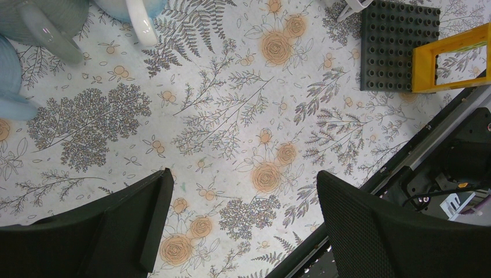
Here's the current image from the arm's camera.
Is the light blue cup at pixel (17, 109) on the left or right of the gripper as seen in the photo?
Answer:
Left
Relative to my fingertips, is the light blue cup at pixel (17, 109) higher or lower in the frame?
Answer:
Higher
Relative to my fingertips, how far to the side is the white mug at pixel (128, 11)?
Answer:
10.1 cm to the left
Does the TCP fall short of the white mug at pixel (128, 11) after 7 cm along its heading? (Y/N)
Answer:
Y
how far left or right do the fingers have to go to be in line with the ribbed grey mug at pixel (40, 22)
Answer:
16.8 cm to the left
